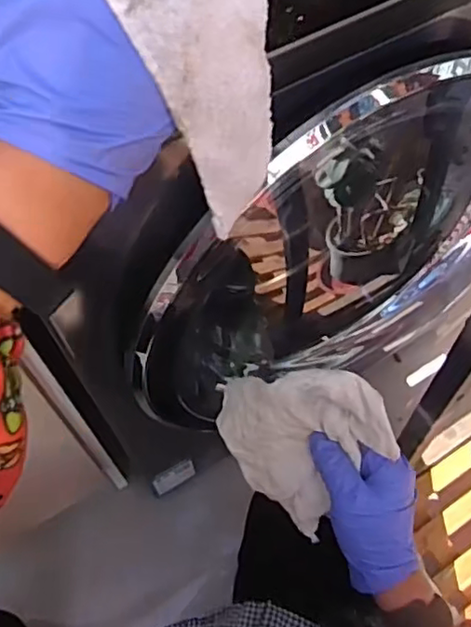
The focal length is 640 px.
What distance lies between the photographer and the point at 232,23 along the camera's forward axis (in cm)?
31.9

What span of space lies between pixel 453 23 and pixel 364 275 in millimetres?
420

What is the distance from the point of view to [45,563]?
0.96 metres

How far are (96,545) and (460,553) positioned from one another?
1.829 feet

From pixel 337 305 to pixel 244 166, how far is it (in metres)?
0.52

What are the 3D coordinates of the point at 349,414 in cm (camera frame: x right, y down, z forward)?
(8.6, 7.6, 47.0)

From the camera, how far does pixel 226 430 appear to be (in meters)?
0.52

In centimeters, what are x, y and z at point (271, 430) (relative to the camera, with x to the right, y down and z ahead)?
(2.8, 9.1, 49.1)

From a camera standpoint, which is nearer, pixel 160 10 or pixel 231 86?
pixel 160 10

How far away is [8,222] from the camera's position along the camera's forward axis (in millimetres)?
283

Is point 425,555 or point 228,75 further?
point 425,555

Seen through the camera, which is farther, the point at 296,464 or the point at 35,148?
the point at 296,464

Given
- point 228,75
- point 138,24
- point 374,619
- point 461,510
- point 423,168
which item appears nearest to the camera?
point 138,24

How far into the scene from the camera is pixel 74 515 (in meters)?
0.97

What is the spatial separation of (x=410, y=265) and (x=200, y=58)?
0.60 m

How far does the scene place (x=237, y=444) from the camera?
51.4 cm

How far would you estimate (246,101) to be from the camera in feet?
1.12

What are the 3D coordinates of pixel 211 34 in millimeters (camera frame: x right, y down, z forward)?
(-11, -130, 308)

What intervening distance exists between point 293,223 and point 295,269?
0.05 m

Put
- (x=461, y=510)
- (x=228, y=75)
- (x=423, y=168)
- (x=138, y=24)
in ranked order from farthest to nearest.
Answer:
(x=461, y=510) > (x=423, y=168) > (x=228, y=75) > (x=138, y=24)

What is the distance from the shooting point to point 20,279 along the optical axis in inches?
11.47

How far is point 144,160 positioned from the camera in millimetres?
317

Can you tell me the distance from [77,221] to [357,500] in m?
0.29
